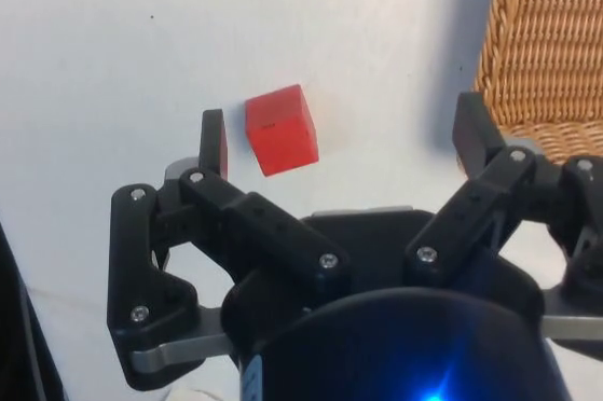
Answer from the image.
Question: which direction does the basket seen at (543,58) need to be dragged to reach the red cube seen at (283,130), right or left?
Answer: left

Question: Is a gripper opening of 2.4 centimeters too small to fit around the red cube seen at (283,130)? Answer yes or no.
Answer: yes

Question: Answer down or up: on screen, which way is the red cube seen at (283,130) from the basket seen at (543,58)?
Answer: down

